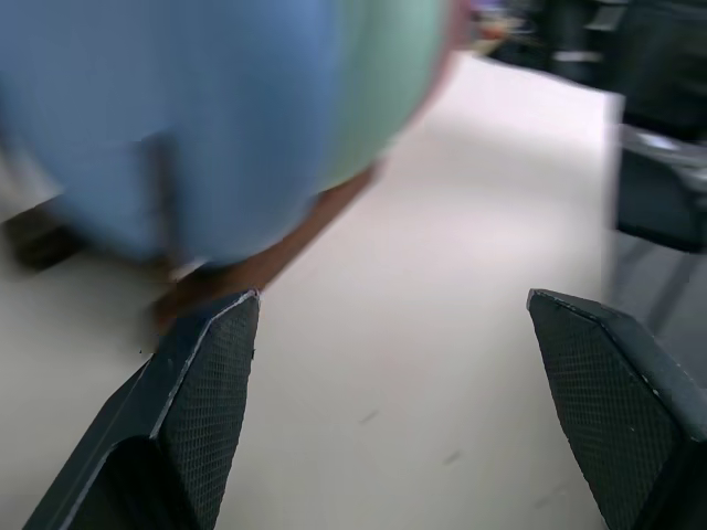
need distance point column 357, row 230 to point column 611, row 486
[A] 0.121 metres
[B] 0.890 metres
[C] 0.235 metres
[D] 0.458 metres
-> C
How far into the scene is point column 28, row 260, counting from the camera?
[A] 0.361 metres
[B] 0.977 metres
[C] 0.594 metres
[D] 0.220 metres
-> D
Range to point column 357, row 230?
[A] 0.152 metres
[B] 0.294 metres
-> B
